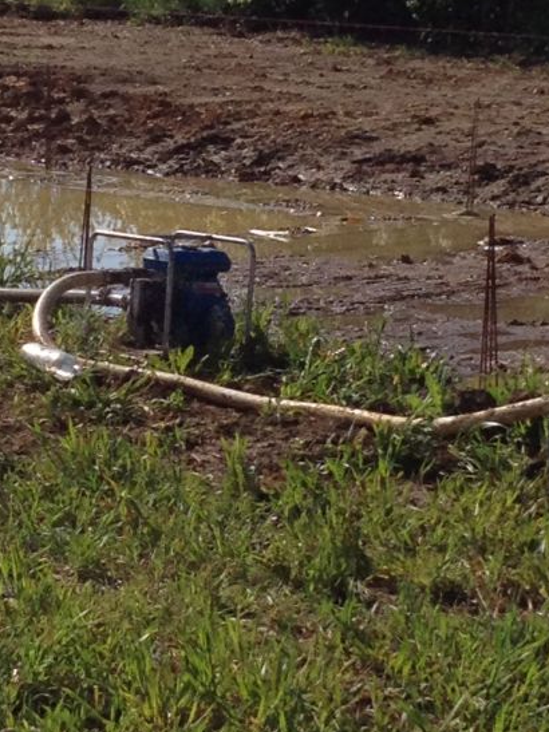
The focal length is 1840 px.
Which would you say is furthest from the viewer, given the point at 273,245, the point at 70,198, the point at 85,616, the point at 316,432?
the point at 70,198

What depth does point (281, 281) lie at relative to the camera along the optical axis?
461 inches

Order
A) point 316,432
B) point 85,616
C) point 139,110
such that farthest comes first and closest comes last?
point 139,110, point 316,432, point 85,616

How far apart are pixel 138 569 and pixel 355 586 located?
26.3 inches

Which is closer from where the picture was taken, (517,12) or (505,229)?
(505,229)

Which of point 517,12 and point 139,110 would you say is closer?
point 139,110

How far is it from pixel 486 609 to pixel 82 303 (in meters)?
4.33

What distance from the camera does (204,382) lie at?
7.87 metres

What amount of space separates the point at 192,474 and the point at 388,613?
143 cm

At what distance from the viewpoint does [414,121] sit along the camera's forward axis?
58.8 feet

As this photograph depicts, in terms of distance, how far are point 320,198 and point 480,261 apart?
3.41 meters

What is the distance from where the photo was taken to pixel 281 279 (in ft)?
38.7

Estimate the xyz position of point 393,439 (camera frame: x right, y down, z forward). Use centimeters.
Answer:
(44, 28, 692)

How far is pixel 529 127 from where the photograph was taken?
682 inches

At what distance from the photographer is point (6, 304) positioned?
9546 millimetres

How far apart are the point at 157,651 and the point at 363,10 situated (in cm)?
2262

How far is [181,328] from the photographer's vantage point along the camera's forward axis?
8.44 metres

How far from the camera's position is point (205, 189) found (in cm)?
1628

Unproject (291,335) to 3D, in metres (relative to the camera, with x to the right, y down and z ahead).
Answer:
(0.08, -0.14, 8.59)

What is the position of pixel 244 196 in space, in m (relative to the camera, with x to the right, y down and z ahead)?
(-0.26, -1.47, 15.91)

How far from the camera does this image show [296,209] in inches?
602

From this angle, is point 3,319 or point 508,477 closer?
point 508,477

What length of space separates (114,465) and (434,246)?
284 inches
